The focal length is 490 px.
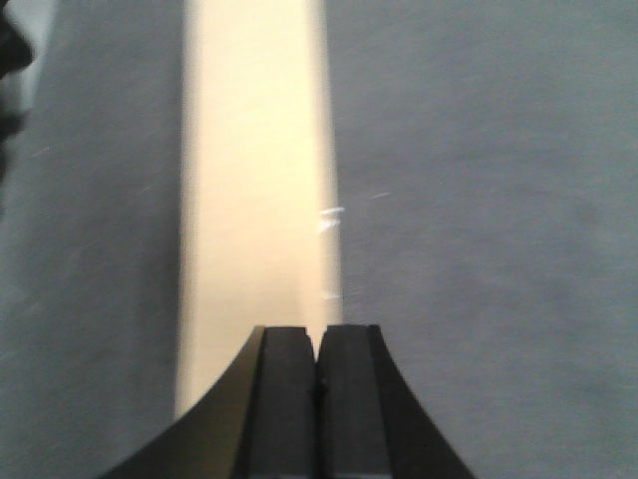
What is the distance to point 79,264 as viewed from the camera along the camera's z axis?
1.115ft

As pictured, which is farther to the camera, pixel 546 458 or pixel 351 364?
pixel 546 458

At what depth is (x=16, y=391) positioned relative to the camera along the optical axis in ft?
1.029

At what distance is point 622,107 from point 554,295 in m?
0.172

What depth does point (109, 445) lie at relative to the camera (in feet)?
1.001

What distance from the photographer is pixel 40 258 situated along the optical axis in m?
0.342

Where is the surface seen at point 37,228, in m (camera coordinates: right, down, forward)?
(-0.194, 0.007, 0.350)

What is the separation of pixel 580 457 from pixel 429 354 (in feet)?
0.373

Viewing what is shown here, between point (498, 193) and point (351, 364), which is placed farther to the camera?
point (498, 193)

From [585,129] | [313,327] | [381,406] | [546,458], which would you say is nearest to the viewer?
[381,406]

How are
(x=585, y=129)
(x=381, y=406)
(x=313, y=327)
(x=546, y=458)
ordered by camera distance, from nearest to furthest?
(x=381, y=406)
(x=313, y=327)
(x=546, y=458)
(x=585, y=129)

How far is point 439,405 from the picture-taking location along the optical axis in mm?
323

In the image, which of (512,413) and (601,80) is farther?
(601,80)

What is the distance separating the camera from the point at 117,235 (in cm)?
34.7

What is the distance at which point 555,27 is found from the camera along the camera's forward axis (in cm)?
41.9

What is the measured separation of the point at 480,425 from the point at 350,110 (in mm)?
242

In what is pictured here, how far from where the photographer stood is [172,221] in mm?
351

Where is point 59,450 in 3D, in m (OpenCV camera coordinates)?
(-0.155, 0.143, 0.304)

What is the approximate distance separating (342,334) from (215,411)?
1.23 inches

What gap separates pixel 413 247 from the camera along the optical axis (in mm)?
354

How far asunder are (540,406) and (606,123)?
0.743ft

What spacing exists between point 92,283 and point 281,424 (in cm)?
29.2

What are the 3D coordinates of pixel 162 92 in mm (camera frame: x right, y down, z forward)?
(-114, -98, 383)
